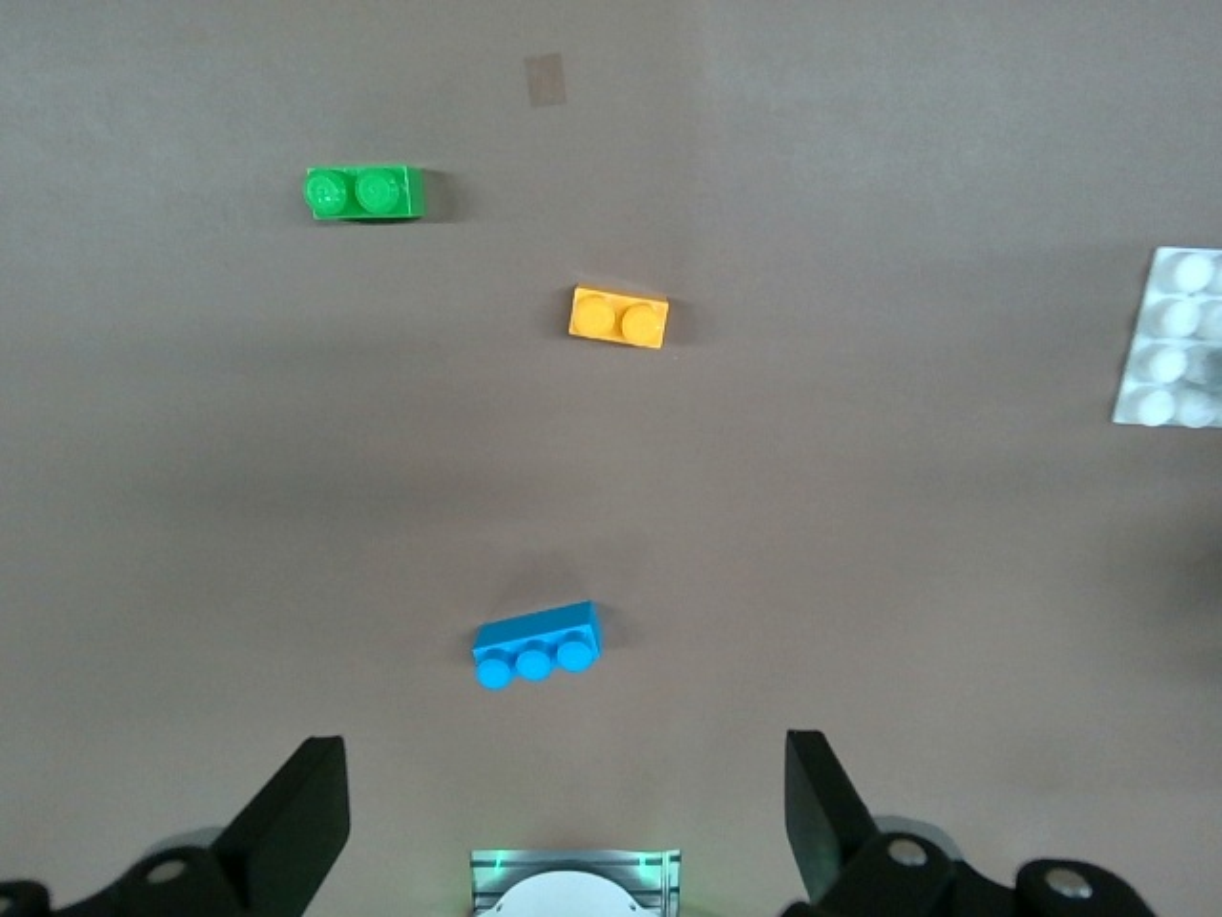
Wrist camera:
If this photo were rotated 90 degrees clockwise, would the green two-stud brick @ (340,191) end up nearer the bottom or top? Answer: Top
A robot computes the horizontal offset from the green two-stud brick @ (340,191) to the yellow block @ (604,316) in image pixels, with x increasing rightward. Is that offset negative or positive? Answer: Positive
